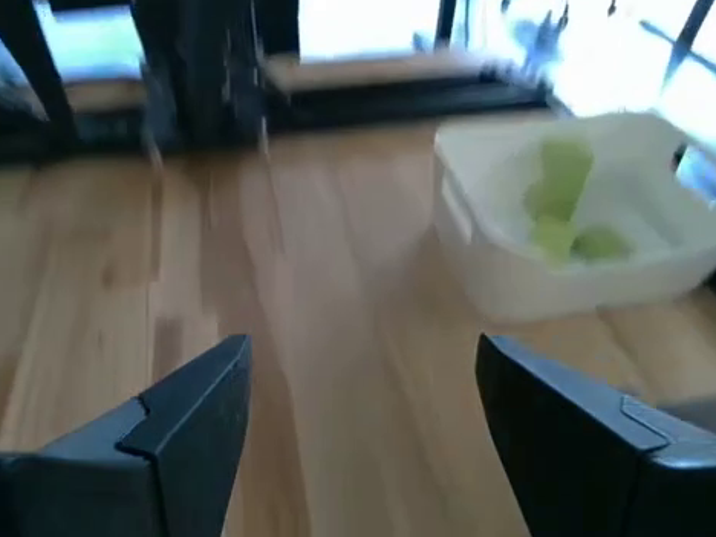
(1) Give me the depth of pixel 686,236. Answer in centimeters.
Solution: 40.9 cm
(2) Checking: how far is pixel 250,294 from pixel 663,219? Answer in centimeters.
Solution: 34.0 cm
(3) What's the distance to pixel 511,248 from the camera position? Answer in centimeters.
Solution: 30.7 cm
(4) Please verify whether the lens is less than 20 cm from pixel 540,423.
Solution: yes
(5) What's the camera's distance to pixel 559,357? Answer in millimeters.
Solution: 346 mm
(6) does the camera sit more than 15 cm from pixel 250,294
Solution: yes
